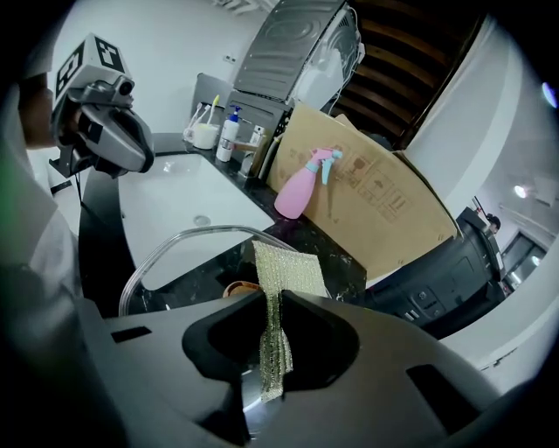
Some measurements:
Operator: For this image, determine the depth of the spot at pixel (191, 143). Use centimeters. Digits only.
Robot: 45.9
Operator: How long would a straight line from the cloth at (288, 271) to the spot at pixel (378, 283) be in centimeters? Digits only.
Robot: 83.8
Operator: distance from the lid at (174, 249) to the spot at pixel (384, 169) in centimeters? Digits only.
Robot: 42.1
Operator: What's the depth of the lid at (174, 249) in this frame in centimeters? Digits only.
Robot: 17.0
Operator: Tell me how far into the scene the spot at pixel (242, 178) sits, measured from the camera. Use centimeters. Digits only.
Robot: 42.4
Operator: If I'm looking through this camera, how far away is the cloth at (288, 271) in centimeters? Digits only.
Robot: 12.5
